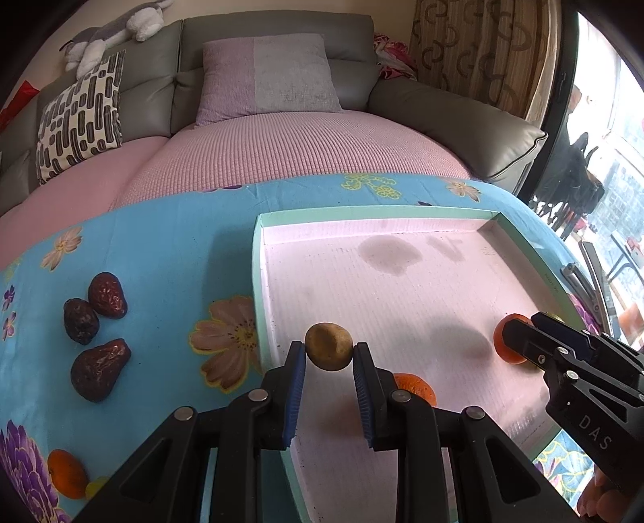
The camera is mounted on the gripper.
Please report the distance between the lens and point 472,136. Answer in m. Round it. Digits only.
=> 0.44
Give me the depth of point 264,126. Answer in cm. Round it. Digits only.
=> 43
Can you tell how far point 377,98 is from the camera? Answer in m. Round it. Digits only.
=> 0.68
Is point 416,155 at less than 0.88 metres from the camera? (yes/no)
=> yes
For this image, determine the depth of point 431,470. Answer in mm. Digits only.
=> 44
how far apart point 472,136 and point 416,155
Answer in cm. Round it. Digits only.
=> 20
